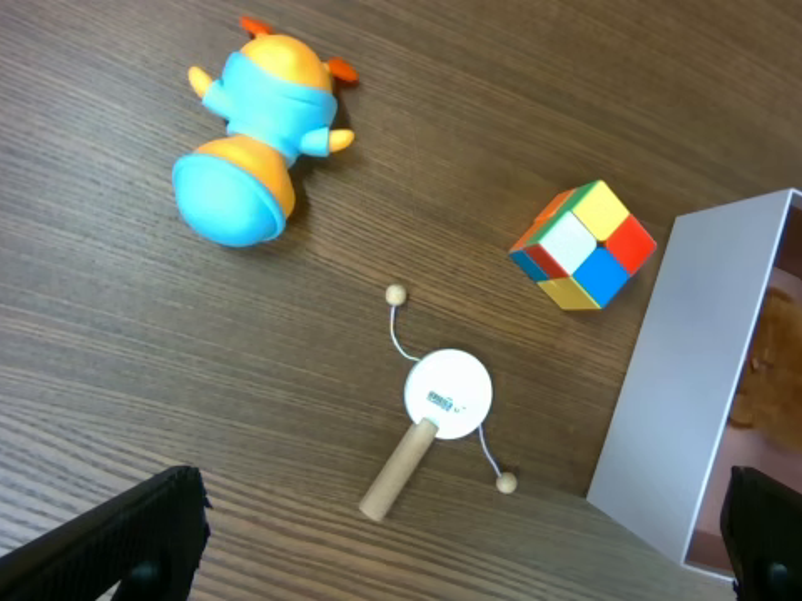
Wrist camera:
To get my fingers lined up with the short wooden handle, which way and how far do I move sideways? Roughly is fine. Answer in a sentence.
The arm's lateral step to align the jaws with the short wooden handle is 31mm to the left.
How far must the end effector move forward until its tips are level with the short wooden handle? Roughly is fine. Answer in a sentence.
The axial distance from the jaws to the short wooden handle is 155mm.
